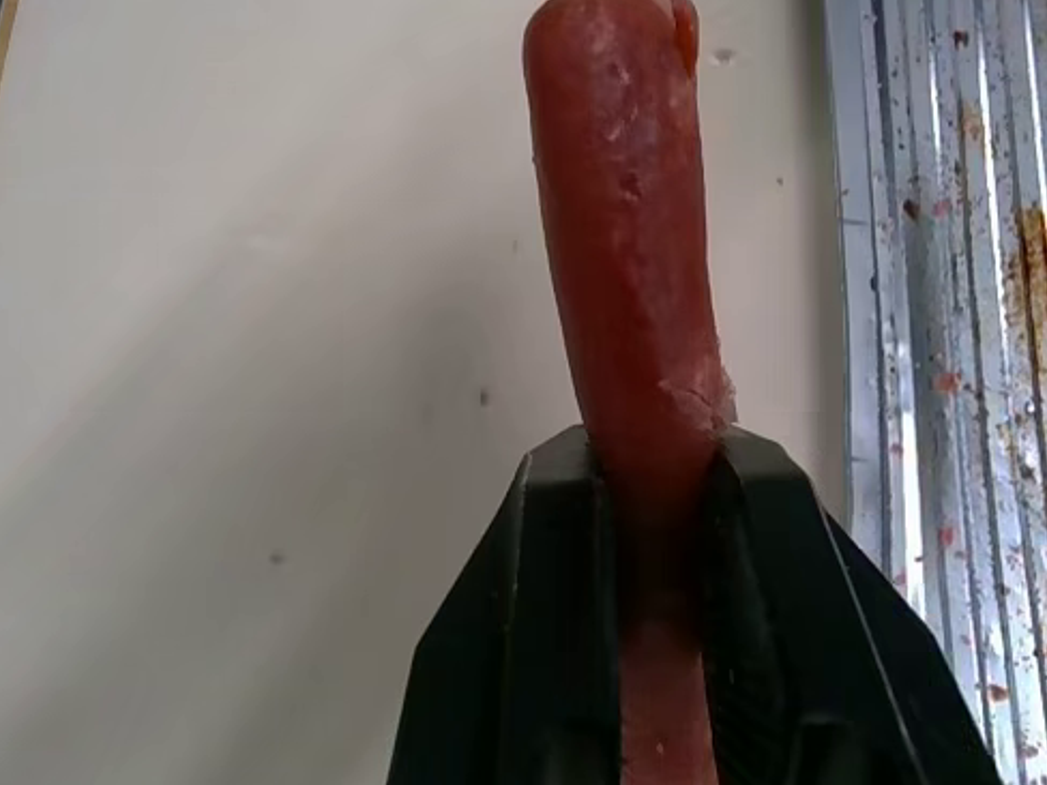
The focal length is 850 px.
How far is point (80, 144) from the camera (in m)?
0.172
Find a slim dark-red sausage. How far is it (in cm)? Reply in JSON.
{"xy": [623, 228], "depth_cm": 7.6}
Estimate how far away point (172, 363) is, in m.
0.164
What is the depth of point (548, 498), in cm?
7.5
